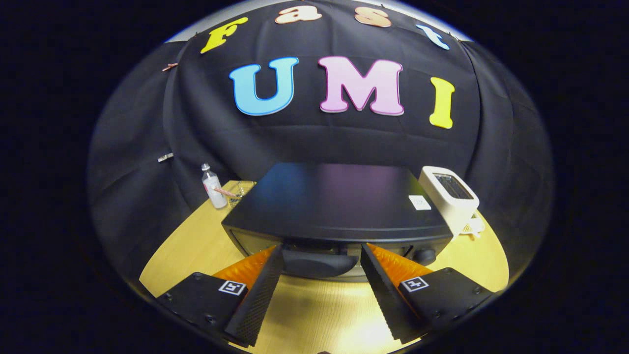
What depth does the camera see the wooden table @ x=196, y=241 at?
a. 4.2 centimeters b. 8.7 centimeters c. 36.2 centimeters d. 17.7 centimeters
c. 36.2 centimeters
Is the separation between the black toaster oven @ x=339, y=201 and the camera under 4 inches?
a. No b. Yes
a. No
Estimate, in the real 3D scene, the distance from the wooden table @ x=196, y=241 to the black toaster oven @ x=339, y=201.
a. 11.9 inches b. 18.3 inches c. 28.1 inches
b. 18.3 inches
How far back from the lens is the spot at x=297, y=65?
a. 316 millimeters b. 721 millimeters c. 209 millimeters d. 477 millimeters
d. 477 millimeters
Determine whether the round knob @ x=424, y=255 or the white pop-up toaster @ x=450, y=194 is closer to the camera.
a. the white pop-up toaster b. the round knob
b. the round knob
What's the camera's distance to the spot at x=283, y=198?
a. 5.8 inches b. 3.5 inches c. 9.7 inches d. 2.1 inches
c. 9.7 inches
